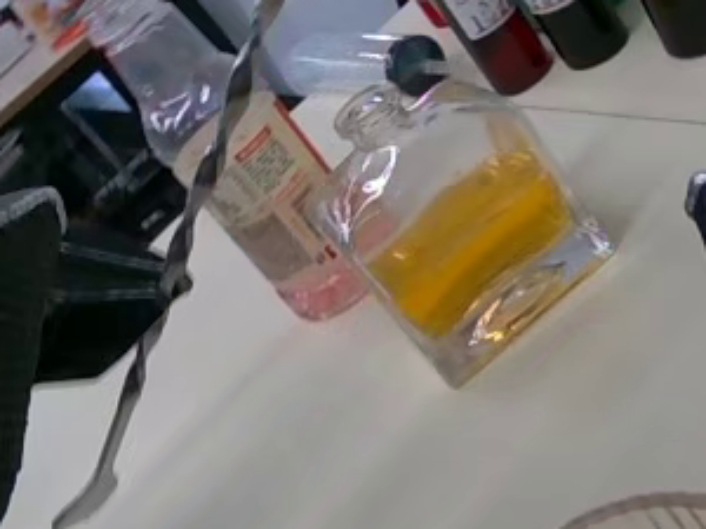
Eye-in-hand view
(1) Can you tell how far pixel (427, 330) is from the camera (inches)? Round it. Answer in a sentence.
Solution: Pixel (427, 330) has a depth from the camera of 15 inches.
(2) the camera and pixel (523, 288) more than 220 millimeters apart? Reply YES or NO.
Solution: YES
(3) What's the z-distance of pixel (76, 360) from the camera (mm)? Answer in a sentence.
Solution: Pixel (76, 360) appears at a camera distance of 200 millimeters.
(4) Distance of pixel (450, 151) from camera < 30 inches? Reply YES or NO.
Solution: YES
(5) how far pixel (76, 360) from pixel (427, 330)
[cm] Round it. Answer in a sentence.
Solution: The direct distance between pixel (76, 360) and pixel (427, 330) works out to 20 centimeters.
